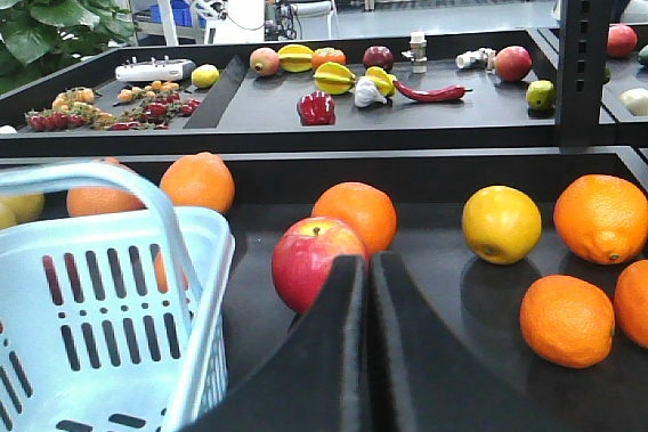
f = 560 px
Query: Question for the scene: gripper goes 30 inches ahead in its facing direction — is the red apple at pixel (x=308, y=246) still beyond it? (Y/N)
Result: N.
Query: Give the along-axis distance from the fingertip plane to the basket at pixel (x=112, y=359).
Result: 28.8 centimetres.
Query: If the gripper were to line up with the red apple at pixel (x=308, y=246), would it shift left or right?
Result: Left.
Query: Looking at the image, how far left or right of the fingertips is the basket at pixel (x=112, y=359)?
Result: 22.1 centimetres to the left.
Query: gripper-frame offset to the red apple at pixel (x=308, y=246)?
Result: 5.9 centimetres to the left, 20.3 centimetres down, 37.0 centimetres forward.
